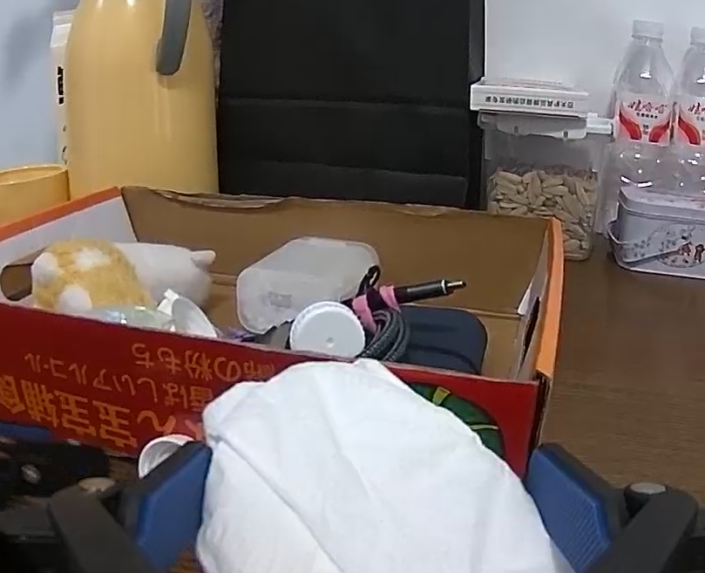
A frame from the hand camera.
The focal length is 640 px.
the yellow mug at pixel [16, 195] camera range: 51 centimetres
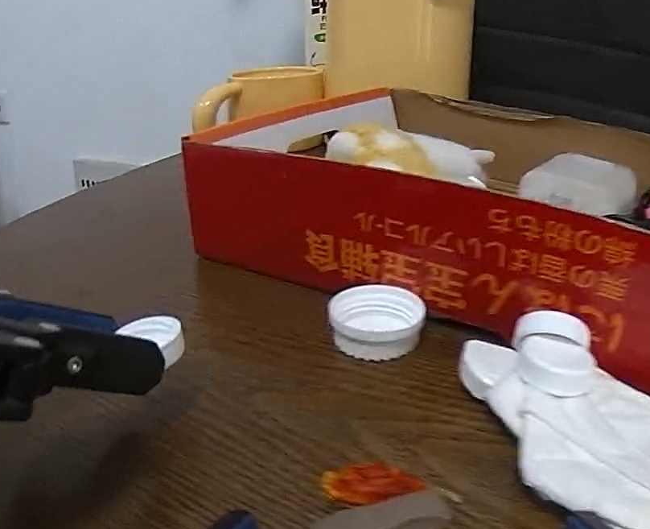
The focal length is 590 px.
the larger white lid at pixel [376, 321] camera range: 25 centimetres
